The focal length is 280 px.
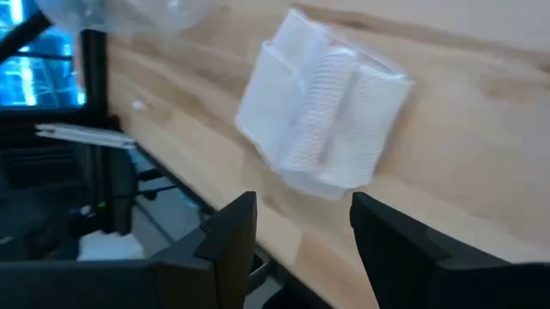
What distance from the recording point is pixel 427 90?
175 mm

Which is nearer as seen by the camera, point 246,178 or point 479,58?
point 479,58

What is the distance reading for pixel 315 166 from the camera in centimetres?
17.6

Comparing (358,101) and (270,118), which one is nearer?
(358,101)

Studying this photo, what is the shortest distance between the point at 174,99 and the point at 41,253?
463mm

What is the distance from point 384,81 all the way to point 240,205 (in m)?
0.114

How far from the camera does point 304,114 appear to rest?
168mm

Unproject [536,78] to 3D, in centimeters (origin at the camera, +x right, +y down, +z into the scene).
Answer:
(13.2, -4.0, 14.1)

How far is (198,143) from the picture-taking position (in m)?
0.354

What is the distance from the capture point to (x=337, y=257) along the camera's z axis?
0.796 ft

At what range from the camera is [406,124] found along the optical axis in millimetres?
187

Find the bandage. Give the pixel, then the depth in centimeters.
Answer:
(322, 112), 16.4 centimeters

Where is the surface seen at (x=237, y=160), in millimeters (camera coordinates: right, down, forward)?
(-45, 5, 309)

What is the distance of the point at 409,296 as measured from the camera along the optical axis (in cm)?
6.8

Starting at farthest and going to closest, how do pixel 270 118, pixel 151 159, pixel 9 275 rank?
1. pixel 151 159
2. pixel 270 118
3. pixel 9 275

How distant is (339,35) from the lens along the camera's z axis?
0.207m

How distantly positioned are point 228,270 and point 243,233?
0.047 feet

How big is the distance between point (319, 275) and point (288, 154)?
143 mm
